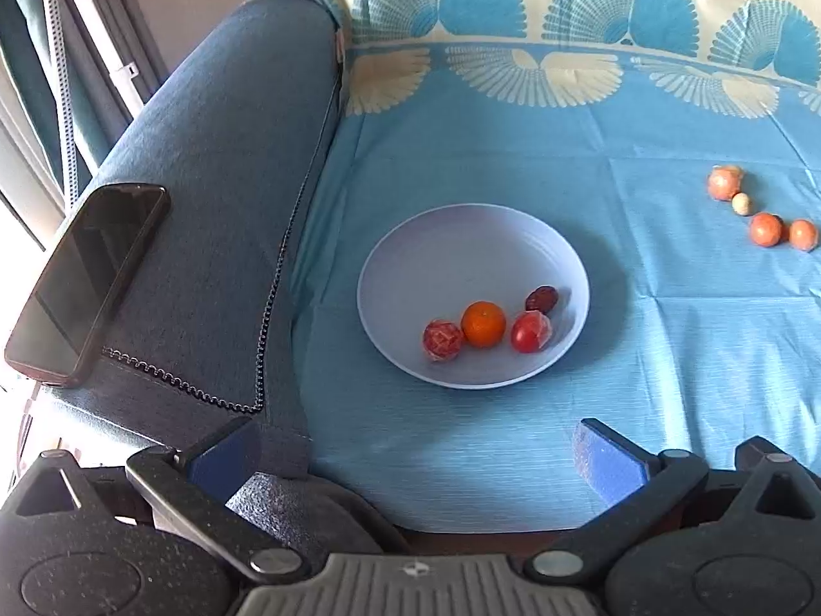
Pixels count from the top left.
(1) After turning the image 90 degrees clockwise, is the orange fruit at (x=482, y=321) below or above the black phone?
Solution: below
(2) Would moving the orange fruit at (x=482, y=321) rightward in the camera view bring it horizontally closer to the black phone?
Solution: no
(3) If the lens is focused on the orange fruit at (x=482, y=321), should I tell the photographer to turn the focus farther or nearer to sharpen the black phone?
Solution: nearer
